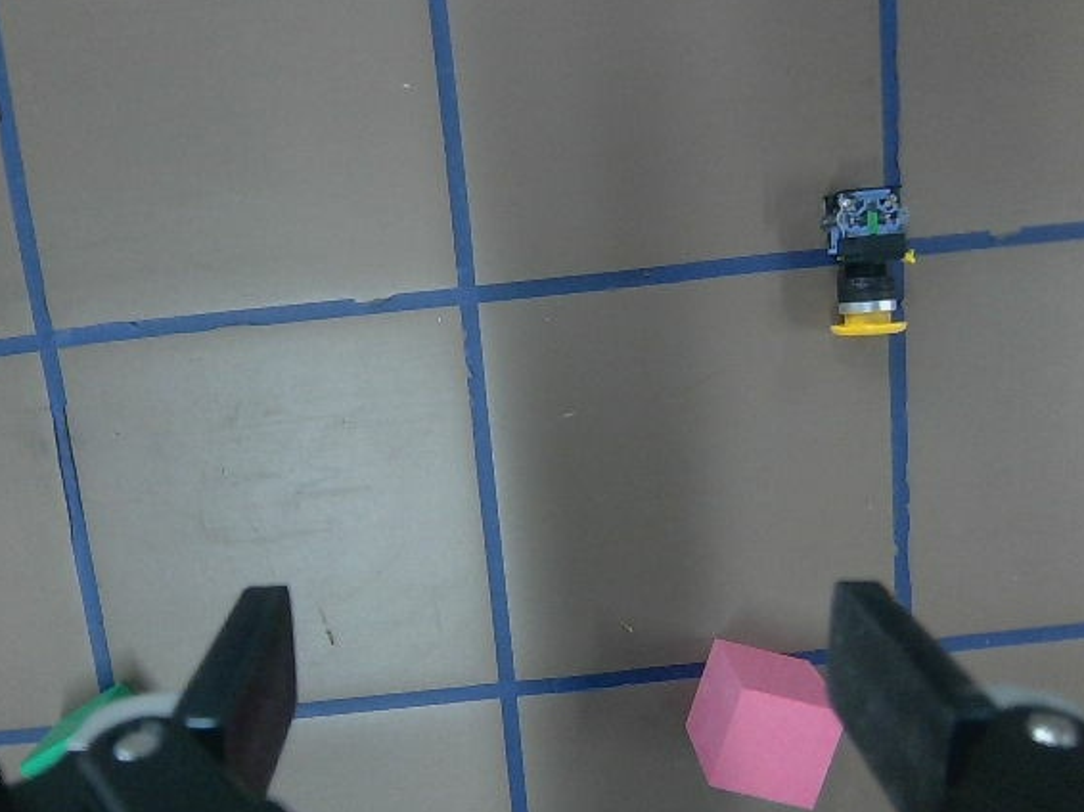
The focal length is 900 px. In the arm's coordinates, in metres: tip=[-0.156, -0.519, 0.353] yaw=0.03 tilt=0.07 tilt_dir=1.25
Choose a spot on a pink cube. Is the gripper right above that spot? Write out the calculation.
Pink cube: at (763, 726)
Where the gripper would land: (515, 367)
Gap right in the image ≈ 0.127 m
Gap up in the image ≈ -0.187 m
Image right, in the arm's axes = (cos(yaw), sin(yaw)) = (cos(0.03), sin(0.03)) = (1.000, 0.030)
Image up, in the arm's axes = (-sin(yaw), cos(yaw)) = (-0.030, 1.000)
Move = gap right · image right + gap up · image up = 0.127 · (1.000, 0.030) + (-0.187) · (-0.030, 1.000) = (0.133, -0.183) m
Target = tip + move = (-0.156, -0.519) + (0.133, -0.183) = (-0.023, -0.702) m
Distance to move = √(0.133² + (-0.183)²) = 0.226 m
Lined up (within 0.02 m)? 0.226 ≥ 0.02, so no
